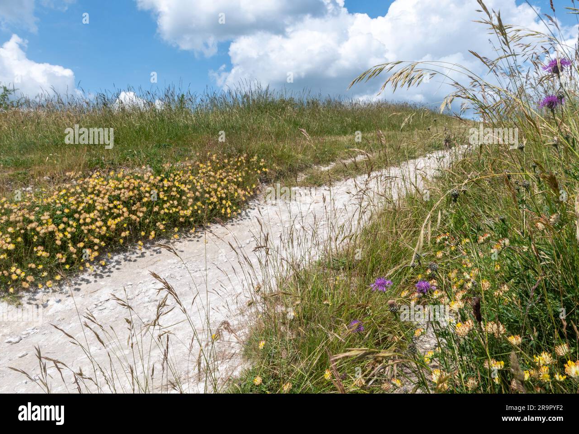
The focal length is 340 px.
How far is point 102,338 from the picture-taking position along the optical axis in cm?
346

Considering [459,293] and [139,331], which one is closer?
[459,293]

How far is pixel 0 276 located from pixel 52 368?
81.2 inches

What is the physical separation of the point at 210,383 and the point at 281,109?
10678 millimetres

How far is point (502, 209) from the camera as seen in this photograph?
2.81 metres

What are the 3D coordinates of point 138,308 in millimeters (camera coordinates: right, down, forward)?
(-1772, 1077, 3961)

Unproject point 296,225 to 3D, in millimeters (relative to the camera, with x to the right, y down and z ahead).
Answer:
(122, 139, 5632)

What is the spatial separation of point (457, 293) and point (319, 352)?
1057mm

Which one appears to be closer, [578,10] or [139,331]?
[578,10]

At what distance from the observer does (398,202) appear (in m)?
4.45

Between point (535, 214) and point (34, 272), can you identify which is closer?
point (535, 214)

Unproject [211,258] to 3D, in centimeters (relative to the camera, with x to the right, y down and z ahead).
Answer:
(-116, 61, 505)

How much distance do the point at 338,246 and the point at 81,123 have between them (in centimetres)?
792

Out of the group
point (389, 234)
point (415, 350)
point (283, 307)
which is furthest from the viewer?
point (389, 234)

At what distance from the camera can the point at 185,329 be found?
11.0 feet

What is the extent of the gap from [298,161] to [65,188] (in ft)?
15.5

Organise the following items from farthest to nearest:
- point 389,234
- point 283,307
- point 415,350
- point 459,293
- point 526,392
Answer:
point 389,234 > point 283,307 > point 459,293 > point 415,350 > point 526,392

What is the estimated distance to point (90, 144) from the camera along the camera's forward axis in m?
7.43

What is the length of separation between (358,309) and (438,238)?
1.48m

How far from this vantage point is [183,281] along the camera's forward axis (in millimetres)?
4497

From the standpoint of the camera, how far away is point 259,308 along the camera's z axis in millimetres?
3390

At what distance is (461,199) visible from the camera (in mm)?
3609

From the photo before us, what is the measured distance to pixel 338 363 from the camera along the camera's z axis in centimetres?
241
